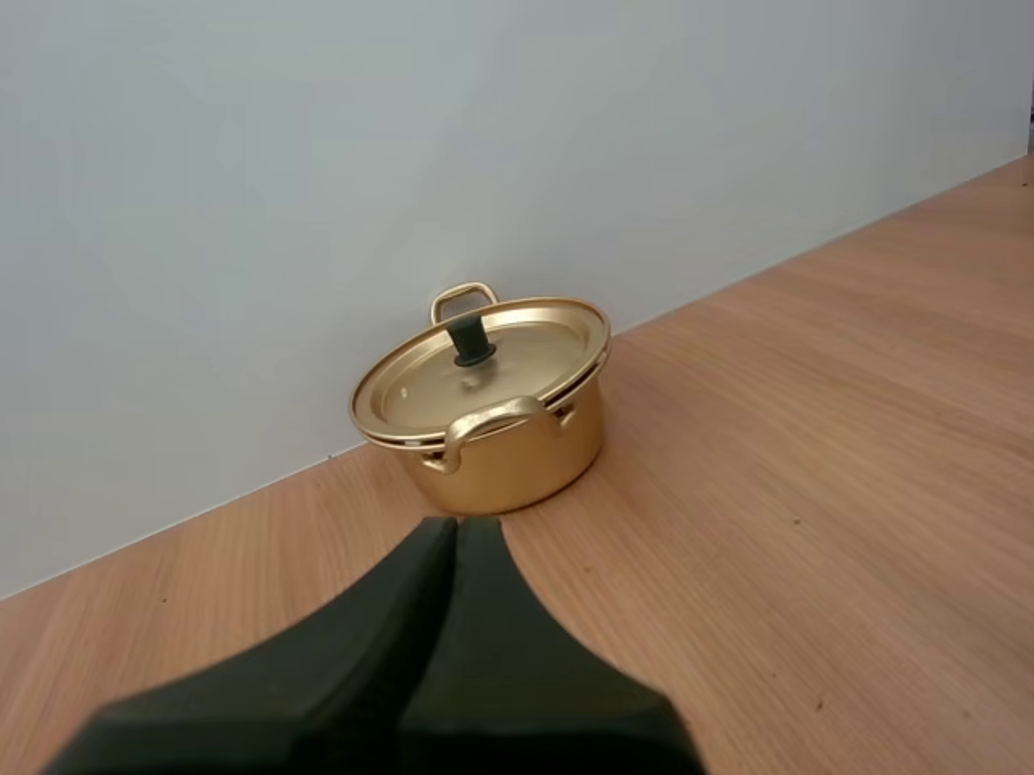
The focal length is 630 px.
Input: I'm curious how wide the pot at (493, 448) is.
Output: around 16.3 cm
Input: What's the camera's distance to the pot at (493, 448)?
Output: around 33.2 cm
